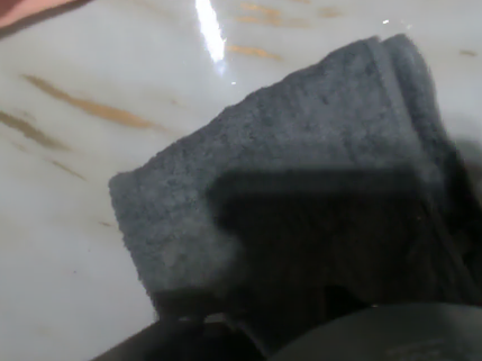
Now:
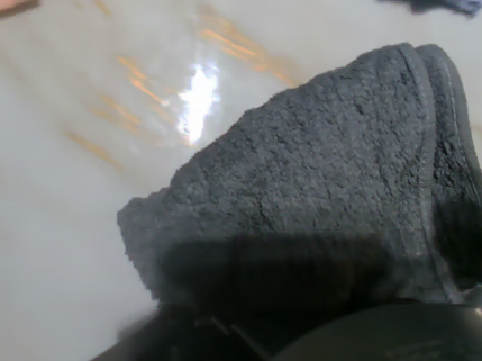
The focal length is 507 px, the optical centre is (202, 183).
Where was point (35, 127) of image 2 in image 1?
[203, 50]
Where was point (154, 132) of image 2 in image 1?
[302, 13]
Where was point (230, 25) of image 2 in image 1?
out of view
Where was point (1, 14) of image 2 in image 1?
out of view
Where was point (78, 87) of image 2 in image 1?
[225, 1]
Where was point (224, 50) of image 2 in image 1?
out of view
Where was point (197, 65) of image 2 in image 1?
out of view
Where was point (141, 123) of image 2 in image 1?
[288, 10]
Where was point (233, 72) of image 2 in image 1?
out of view
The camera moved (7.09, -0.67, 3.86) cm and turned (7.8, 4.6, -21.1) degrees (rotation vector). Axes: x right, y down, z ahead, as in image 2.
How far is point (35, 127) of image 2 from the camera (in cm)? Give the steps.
Same point in image 1: (203, 50)
Lens distortion: small
With the camera's turn undone = (203, 50) rotated by (-7.8, -4.6, 21.1) degrees = (198, 122)
Disparity in x = 198 - 35 = 163 px
Pixels from centre = 198 - 202 = -4 px
Depth = (focal length * move right - pixels from centre * move ahead) / disparity = (507 * 7.09 - (-4) * 3.86) / 163 = (3594.63 - (-15.44)) / 163 = 3610.07 / 163 = 22.1 cm
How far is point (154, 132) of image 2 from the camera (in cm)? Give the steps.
Same point in image 1: (302, 13)
Lens distortion: small
With the camera's turn undone = (302, 13) rotated by (-7.8, -4.6, 21.1) degrees = (298, 125)
Disparity in x = 298 - 154 = 144 px
Pixels from centre = 298 - 202 = 96 px
Depth = (focal length * move right - pixels from centre * move ahead) / disparity = (507 * 7.09 - 96 * 3.86) / 144 = (3594.63 - 370.56) / 144 = 3224.07 / 144 = 22.4 cm
